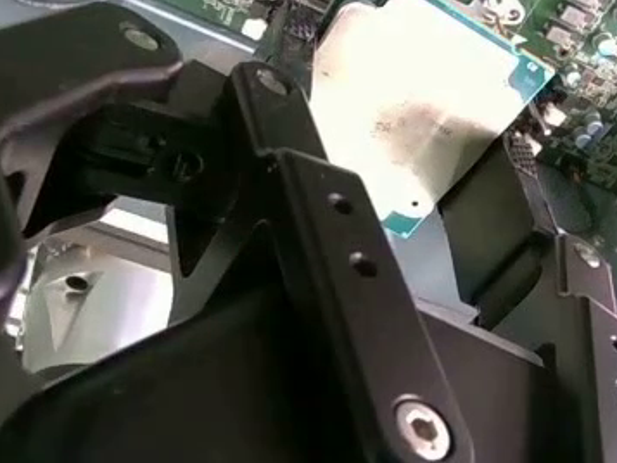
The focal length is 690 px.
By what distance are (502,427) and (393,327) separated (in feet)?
0.07

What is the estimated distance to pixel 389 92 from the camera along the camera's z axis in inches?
5.92

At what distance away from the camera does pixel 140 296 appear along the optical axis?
1.385ft

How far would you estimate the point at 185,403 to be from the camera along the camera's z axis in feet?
0.22

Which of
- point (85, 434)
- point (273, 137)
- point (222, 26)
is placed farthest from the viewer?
point (222, 26)

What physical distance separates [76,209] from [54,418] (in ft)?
0.19

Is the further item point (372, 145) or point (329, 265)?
point (372, 145)

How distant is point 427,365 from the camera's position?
0.247 feet

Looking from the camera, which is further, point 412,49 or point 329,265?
point 412,49

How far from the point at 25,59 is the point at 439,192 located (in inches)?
3.85

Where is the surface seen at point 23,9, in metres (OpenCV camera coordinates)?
(-0.113, -0.088, 0.280)

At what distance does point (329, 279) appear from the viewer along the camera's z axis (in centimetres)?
7.9

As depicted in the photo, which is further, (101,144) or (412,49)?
(412,49)

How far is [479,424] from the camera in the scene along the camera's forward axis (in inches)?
3.25

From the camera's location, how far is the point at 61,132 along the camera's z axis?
0.309 ft

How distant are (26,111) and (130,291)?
0.35 metres

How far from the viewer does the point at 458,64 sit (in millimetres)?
149

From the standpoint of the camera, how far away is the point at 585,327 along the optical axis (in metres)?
0.10

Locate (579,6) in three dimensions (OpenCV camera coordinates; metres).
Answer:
(0.122, -0.102, 0.304)

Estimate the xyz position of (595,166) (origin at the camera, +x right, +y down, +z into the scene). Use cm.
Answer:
(15.4, -3.5, 36.2)

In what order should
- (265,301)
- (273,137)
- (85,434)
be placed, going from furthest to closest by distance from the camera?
(273,137), (265,301), (85,434)

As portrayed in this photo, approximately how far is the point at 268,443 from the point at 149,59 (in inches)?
2.54
